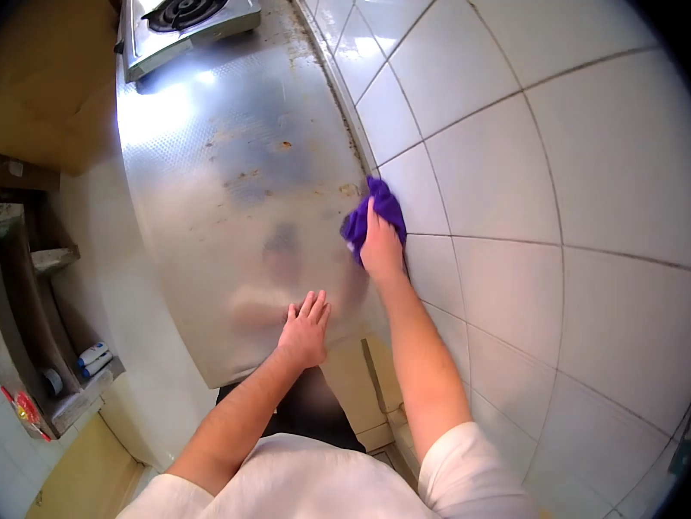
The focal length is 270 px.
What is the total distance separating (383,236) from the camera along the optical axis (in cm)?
52.4

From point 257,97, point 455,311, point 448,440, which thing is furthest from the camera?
point 257,97

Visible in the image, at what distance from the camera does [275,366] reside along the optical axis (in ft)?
1.304

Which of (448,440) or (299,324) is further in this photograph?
(299,324)

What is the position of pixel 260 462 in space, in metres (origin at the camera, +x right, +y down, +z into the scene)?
(-0.108, 0.268, 0.264)

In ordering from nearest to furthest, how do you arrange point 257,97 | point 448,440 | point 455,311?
point 448,440 < point 455,311 < point 257,97

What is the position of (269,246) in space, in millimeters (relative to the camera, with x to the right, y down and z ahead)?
(-309, -54, 1064)

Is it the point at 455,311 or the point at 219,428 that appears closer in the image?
the point at 219,428

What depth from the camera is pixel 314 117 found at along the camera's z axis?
0.544m

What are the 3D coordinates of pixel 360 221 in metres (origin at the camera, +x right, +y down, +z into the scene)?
(0.031, -0.080, 0.557)

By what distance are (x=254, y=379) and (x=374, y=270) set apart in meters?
0.293

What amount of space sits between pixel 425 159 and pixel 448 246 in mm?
142

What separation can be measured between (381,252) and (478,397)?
0.351 metres

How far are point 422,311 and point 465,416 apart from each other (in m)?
0.199

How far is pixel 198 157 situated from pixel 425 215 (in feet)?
1.612

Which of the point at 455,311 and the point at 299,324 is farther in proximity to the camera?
the point at 299,324

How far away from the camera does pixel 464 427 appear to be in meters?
0.265

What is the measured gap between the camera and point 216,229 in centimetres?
52.7

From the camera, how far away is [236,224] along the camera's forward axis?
55.3 cm

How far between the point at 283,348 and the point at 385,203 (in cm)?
33.7

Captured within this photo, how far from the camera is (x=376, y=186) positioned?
53.7 centimetres

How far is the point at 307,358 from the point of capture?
458mm

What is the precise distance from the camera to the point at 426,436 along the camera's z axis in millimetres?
301
